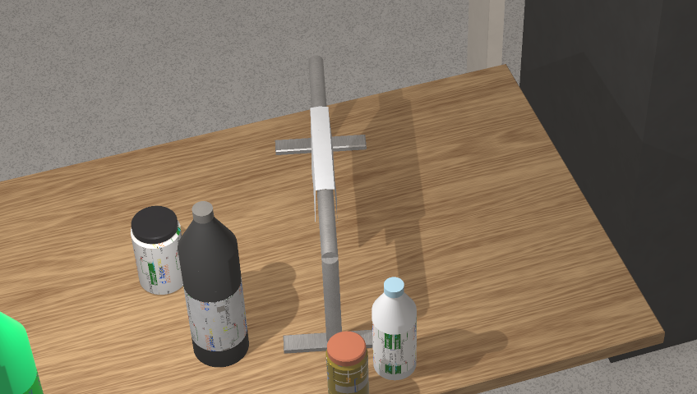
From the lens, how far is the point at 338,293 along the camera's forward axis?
2.38 metres

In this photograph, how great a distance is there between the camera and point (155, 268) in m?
2.51

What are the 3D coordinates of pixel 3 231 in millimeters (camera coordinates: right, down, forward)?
(-584, 58, 2673)

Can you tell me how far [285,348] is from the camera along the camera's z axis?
8.077 feet

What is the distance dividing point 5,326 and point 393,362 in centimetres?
58.9

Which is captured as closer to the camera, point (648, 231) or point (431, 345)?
point (431, 345)

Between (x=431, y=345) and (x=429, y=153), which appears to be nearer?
(x=431, y=345)

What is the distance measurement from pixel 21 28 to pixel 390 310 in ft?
7.96

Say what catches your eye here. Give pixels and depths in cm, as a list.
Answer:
- bottle [213, 289]: 232.3 cm

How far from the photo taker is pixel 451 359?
96.57 inches

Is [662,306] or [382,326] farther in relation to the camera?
[662,306]

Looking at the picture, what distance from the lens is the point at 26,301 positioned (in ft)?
8.40

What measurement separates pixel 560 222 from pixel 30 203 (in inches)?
35.68

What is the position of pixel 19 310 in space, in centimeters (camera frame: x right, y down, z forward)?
(-53.1, 18.4, 254.8)

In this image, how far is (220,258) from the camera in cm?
229.0

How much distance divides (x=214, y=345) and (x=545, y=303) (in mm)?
534

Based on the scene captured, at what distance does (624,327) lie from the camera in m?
2.49

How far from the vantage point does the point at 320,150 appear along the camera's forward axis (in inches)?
97.54
